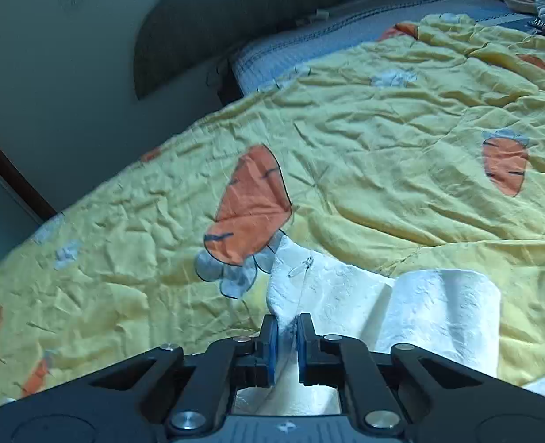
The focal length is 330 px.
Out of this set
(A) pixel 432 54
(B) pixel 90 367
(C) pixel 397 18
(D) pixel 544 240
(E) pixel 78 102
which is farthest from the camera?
(E) pixel 78 102

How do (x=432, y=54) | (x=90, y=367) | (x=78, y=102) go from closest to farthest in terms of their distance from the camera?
(x=90, y=367)
(x=432, y=54)
(x=78, y=102)

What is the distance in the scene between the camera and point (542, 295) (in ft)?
0.505

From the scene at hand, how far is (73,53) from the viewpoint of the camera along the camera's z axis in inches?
41.21

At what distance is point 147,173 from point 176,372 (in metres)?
0.517

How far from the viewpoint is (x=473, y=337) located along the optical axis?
131 millimetres

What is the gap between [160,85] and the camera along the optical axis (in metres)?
1.202

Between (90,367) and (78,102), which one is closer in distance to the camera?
(90,367)

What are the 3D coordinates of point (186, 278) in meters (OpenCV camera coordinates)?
(-0.084, 0.054, 0.309)

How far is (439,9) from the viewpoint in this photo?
2.303ft

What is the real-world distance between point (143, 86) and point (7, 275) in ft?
2.952

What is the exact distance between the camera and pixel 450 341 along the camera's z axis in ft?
0.449

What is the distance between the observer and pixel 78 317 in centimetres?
35.1

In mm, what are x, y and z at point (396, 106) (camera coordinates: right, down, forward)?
(146, -140, 362)

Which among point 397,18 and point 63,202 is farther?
point 63,202

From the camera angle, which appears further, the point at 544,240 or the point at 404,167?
the point at 404,167

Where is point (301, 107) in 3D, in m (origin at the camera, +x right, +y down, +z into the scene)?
(0.041, -0.165, 0.458)

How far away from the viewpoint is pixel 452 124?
0.300 m

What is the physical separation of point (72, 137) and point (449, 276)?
1.543 m

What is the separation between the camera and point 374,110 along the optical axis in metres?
0.374

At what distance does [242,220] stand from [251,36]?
1059 millimetres

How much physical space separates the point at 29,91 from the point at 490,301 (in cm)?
162.7

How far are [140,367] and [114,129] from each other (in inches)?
57.08
